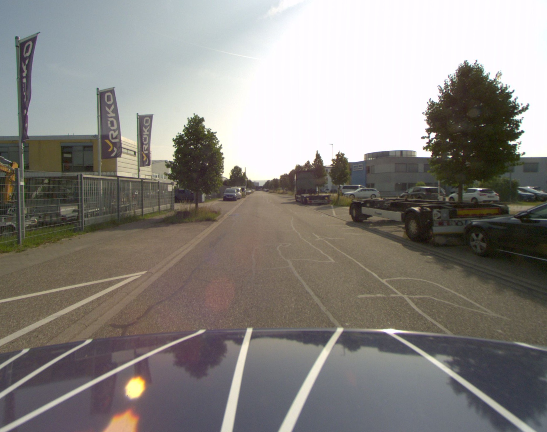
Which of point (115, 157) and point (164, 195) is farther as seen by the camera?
point (164, 195)

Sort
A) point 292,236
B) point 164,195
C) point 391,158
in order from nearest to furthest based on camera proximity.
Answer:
point 292,236, point 164,195, point 391,158

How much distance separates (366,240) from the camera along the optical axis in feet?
31.0

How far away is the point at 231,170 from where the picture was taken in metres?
45.8

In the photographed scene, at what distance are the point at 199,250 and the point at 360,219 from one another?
26.8ft

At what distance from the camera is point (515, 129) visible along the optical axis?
30.1 feet

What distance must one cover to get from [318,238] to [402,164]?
44723 mm

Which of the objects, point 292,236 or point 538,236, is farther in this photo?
point 292,236

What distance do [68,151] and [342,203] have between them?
30.5m

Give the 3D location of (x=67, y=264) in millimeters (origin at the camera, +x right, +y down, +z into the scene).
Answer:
(-4642, 1098, 5688)

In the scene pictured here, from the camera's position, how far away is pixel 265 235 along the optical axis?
10131mm

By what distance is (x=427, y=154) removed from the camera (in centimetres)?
1194

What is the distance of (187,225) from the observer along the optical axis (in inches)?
484

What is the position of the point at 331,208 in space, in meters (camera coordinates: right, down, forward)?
(4.76, -0.68, 23.15)

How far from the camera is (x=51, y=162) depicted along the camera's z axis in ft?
92.1

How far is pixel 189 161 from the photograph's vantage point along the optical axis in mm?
13526

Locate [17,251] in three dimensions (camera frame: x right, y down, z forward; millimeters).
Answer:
(-6541, 922, 6341)

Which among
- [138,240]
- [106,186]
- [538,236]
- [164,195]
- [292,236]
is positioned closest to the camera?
[538,236]

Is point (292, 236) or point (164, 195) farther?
point (164, 195)

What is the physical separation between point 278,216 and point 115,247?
34.2 feet

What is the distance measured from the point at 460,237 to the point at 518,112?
5.43m

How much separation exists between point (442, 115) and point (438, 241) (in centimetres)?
583

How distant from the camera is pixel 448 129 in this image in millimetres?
10402
